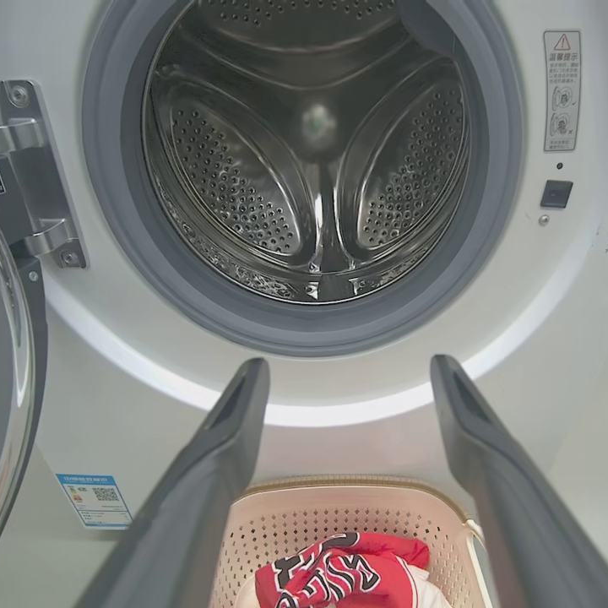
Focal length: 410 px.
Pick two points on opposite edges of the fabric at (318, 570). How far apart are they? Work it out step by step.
Real size ≈ 12.5 cm
Edge pixels: (259, 570), (408, 570)
Size in pixels = 408 - 259 = 149 px
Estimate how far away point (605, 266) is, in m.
0.313
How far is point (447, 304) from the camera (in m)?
0.346
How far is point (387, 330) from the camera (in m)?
0.354
